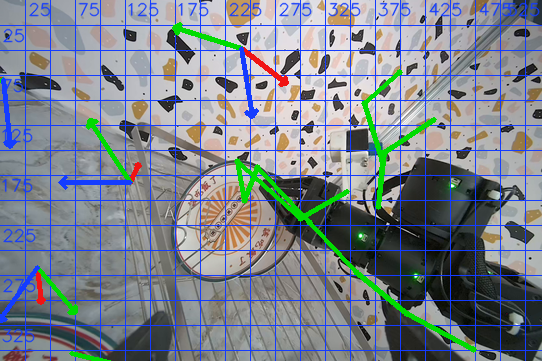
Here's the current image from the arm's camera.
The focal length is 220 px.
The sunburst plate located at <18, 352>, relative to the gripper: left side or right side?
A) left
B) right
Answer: A) left
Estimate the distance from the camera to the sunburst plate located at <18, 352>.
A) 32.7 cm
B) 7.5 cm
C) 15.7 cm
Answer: C) 15.7 cm
